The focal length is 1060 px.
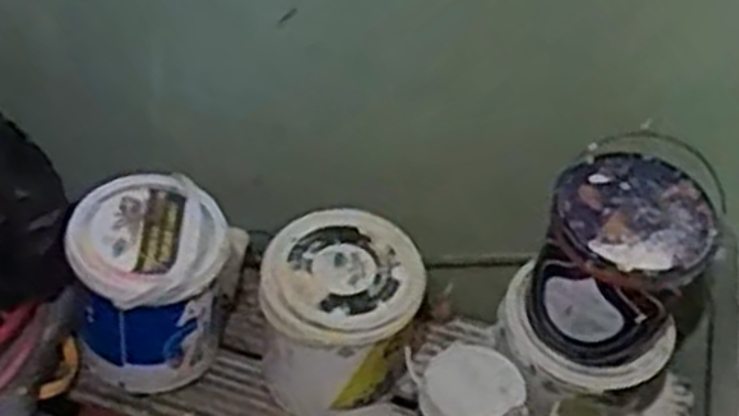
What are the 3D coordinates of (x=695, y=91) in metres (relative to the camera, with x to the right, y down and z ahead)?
(0.335, -0.119, 1.136)

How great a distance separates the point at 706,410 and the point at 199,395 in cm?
61.2

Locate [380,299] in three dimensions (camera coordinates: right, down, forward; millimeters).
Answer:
(11, 99, 1150)

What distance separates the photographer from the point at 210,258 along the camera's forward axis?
1.126 metres

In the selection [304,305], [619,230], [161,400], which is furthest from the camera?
[161,400]

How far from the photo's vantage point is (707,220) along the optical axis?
1.038m

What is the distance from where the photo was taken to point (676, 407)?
51.92 inches

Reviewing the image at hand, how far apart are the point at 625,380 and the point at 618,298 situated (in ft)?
0.445

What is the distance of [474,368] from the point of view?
3.717 feet

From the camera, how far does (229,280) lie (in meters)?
1.325

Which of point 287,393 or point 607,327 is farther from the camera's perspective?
point 287,393

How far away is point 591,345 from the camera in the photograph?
1.125m

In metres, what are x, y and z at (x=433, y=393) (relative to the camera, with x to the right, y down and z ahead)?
(0.067, 0.197, 1.134)

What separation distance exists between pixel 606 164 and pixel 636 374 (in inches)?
8.89

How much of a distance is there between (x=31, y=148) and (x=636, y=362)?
28.69 inches

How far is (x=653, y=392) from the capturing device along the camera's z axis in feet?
4.292

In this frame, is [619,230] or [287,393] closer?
[619,230]

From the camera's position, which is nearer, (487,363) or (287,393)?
(487,363)

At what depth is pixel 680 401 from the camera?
51.95 inches

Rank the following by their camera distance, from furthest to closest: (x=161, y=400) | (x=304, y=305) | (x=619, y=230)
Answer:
(x=161, y=400) → (x=304, y=305) → (x=619, y=230)

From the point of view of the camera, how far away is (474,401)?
1138 millimetres

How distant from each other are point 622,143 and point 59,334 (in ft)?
2.162

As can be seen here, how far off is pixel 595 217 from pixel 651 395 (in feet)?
1.215
